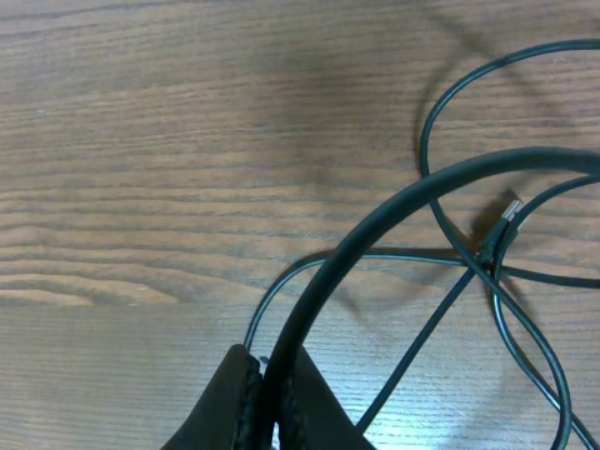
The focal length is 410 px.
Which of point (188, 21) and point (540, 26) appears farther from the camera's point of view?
point (188, 21)

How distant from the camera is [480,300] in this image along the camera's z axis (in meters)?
0.234

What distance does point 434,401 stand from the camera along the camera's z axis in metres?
0.234

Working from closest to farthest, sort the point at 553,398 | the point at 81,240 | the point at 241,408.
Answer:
the point at 241,408, the point at 553,398, the point at 81,240

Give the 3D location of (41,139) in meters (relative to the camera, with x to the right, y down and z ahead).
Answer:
(-0.180, -0.060, 0.268)

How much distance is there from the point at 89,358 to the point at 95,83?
18.5 cm

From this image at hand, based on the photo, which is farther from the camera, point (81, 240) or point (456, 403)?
point (81, 240)

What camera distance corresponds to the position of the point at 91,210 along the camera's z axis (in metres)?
0.261

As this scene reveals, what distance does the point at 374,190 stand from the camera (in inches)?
9.61

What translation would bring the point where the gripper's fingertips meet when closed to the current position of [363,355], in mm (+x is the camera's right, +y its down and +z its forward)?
(45, 42, 145)

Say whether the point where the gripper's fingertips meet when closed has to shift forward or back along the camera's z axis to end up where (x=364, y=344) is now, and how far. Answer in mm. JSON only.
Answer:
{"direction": "forward", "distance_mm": 145}

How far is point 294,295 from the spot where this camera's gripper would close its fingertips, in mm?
151

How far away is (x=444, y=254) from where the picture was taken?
0.238 metres

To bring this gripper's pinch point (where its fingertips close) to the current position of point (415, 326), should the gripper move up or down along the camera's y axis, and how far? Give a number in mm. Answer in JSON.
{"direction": "down", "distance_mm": 24}

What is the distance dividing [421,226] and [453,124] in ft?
0.203

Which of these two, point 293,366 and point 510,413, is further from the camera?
point 510,413

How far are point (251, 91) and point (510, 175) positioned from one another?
16.0 centimetres

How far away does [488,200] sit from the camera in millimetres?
237

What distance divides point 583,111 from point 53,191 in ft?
1.078

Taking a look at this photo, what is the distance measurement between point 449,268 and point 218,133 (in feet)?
0.528

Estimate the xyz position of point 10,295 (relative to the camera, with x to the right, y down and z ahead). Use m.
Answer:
(-0.201, 0.049, 0.264)

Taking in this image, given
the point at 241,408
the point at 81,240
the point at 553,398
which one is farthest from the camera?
the point at 81,240

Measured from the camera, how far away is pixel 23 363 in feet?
0.855

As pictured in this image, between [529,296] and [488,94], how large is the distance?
116 millimetres

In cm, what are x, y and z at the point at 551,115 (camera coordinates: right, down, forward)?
(14.0, -6.1, 23.6)

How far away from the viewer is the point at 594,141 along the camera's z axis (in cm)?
23.3

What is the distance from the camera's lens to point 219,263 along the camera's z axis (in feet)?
0.823
